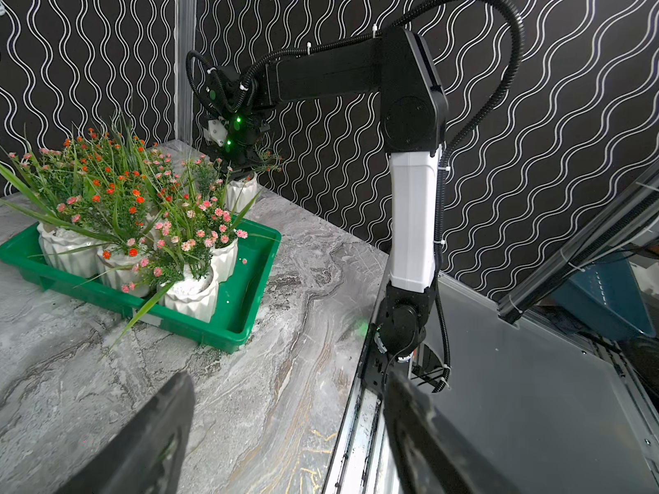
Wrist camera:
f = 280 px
<question>Should the hand be moved left or right to match up with the green box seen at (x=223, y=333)? Answer in a sentence.</question>
<answer>I'm going with left.</answer>
<question>Forward gap along the tool axis between gripper tips and the green box in centimetres? Roughly is fine. Tell me briefly.</question>
<answer>Estimated 22 centimetres.</answer>
